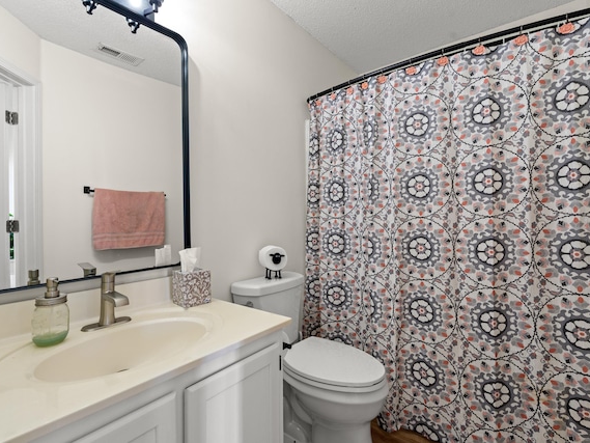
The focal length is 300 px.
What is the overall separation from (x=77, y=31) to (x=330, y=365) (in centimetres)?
162

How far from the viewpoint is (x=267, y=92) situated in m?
1.76

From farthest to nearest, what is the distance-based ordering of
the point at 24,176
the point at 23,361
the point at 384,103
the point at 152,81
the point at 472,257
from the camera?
the point at 384,103 > the point at 472,257 > the point at 152,81 > the point at 24,176 > the point at 23,361

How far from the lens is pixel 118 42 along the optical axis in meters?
1.10

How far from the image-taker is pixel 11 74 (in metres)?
0.85

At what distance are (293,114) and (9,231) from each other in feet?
5.16

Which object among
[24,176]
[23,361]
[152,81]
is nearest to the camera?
[23,361]

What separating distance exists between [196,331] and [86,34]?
1086mm

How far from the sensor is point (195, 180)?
1367mm

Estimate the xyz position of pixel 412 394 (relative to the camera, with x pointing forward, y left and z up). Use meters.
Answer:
(1.62, -0.62, -0.93)

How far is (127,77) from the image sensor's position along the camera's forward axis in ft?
3.69

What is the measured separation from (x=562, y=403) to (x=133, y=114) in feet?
6.76

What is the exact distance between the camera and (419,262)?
158cm

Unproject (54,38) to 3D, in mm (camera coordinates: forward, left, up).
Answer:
(943, 775, 587)

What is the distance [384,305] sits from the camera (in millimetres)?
1662

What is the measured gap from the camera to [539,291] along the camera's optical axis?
129 cm

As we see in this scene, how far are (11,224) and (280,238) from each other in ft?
4.11

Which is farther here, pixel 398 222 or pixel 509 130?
pixel 398 222

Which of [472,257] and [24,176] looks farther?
[472,257]

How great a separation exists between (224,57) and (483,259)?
1.58m

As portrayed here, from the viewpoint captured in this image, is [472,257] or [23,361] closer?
[23,361]

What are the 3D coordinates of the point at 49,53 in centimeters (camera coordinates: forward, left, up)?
(93, 78, 53)

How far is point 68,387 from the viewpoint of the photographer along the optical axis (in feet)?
1.96
